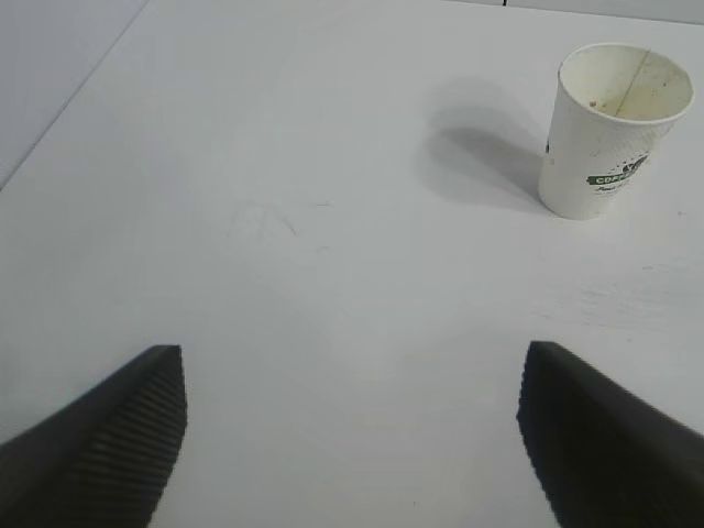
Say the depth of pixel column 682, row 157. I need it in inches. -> 20.3
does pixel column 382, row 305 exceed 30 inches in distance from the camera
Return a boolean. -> false
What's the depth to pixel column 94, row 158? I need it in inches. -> 20.4
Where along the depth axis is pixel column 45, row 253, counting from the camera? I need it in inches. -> 17.8
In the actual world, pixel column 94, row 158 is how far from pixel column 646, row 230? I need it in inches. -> 19.0
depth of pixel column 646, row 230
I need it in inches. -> 18.3
